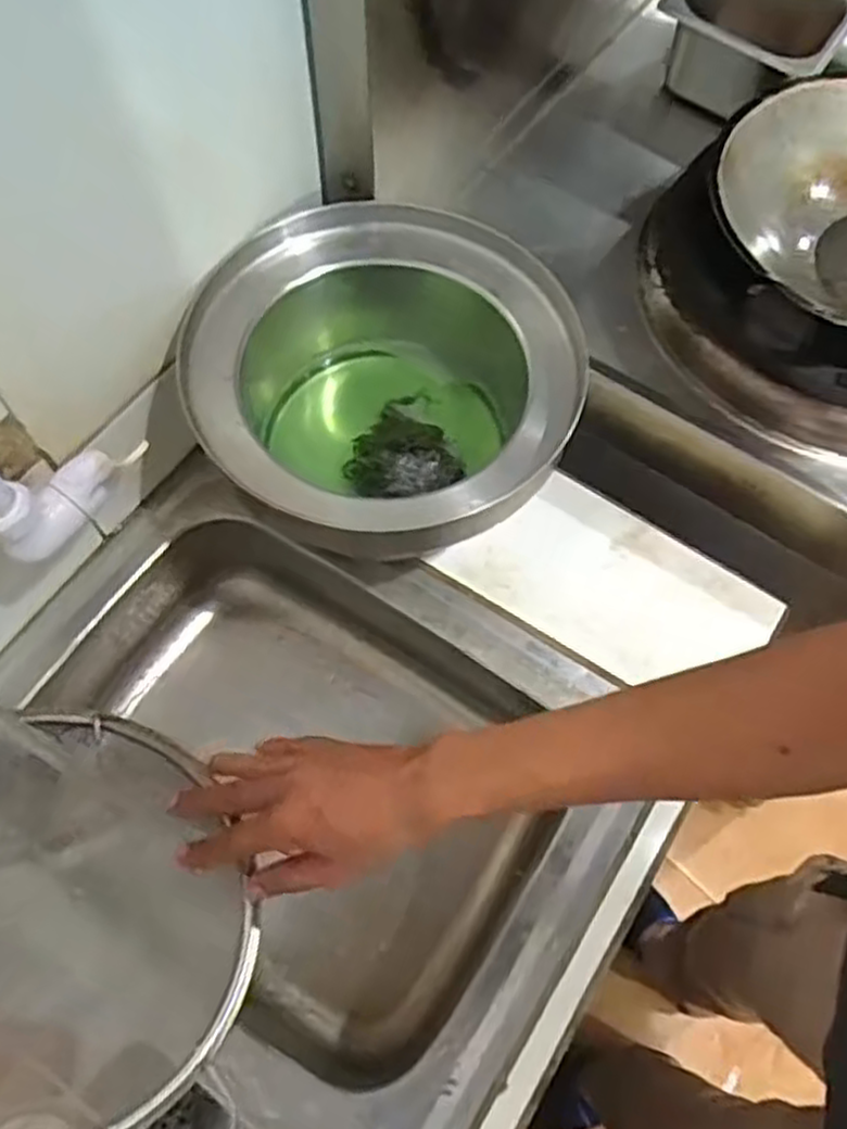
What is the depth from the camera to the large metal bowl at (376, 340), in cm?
69.4
